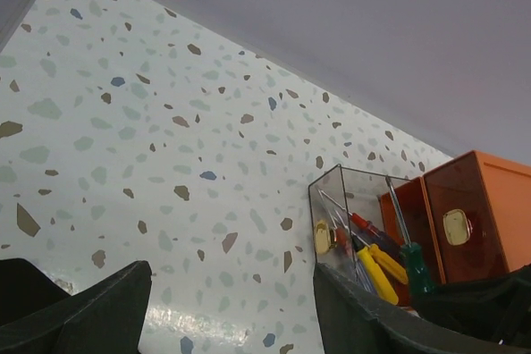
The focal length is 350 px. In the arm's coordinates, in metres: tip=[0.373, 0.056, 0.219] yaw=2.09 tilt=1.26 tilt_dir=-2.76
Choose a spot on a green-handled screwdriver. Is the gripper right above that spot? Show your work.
Green-handled screwdriver: at (420, 282)
Where the gripper would land: (149, 316)
Gap right in the picture ≈ 0.245 m
Gap up in the picture ≈ 0.033 m
Picture right, in the arm's axes = (cos(yaw), sin(yaw)) = (cos(2.09), sin(2.09)) = (-0.496, 0.868)
Picture up, in the arm's axes = (-sin(yaw), cos(yaw)) = (-0.868, -0.496)
Move = gap right · picture right + gap up · picture up = 0.245 · (-0.496, 0.868) + 0.033 · (-0.868, -0.496) = (-0.150, 0.196) m
Goal = tip + move = (0.373, 0.056) + (-0.150, 0.196) = (0.223, 0.252) m
Length of the move = √((-0.150)² + 0.196²) = 0.247 m
Lined up (within 0.02 m)? 0.247 ≥ 0.02, so no
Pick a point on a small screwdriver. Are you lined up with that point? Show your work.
Small screwdriver: at (389, 245)
Where the gripper would land: (149, 316)
Gap right in the picture ≈ 0.292 m
Gap up in the picture ≈ 0.100 m
Picture right, in the arm's axes = (cos(yaw), sin(yaw)) = (cos(2.09), sin(2.09)) = (-0.496, 0.868)
Picture up, in the arm's axes = (-sin(yaw), cos(yaw)) = (-0.868, -0.496)
Move = gap right · picture right + gap up · picture up = 0.292 · (-0.496, 0.868) + 0.100 · (-0.868, -0.496) = (-0.232, 0.204) m
Goal = tip + move = (0.373, 0.056) + (-0.232, 0.204) = (0.141, 0.260) m
Length of the move = √((-0.232)² + 0.204²) = 0.309 m
Lined up (within 0.02 m)? 0.309 ≥ 0.02, so no
